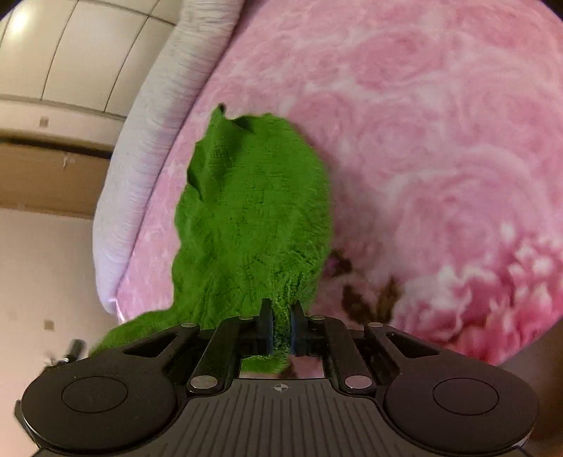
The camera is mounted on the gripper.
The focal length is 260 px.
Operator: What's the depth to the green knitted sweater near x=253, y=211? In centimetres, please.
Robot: 32.5 cm.
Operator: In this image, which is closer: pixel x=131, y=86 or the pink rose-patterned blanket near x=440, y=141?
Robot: The pink rose-patterned blanket near x=440, y=141.
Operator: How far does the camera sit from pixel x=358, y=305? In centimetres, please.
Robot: 25.8 cm.
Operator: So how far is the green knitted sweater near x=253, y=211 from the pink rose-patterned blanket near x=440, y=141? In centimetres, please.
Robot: 23.1 cm.
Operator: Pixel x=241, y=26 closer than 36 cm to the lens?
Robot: No.
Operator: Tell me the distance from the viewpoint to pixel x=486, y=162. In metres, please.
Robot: 0.172 m.
